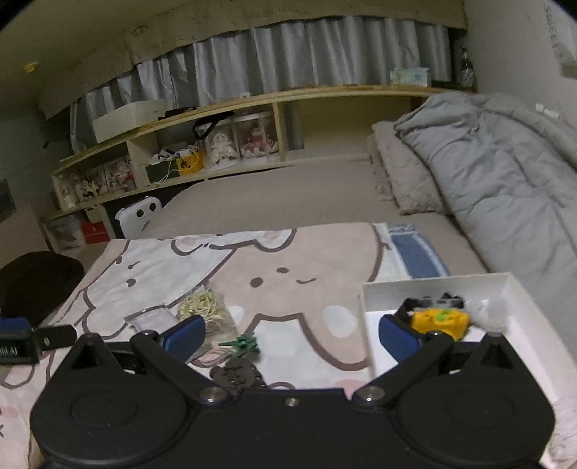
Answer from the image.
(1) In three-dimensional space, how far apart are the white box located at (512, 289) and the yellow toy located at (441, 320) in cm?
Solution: 18.9 centimetres.
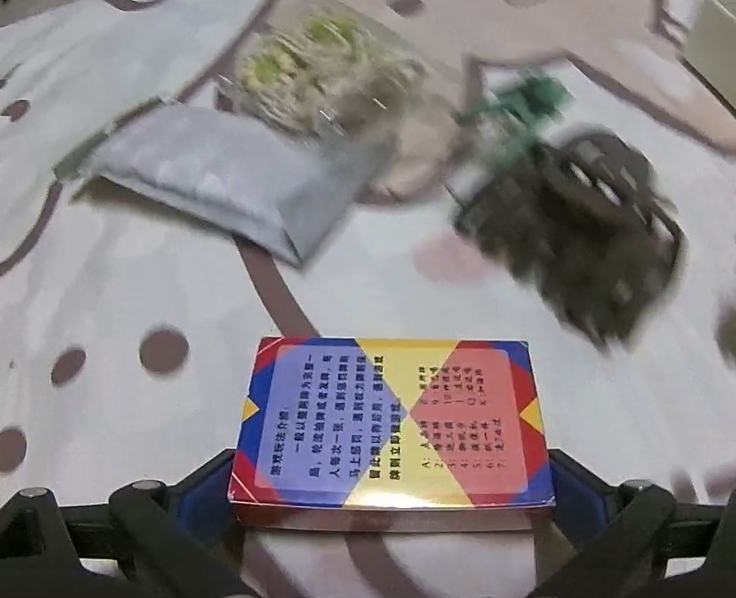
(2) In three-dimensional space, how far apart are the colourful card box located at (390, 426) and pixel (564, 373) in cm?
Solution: 7.9 centimetres.
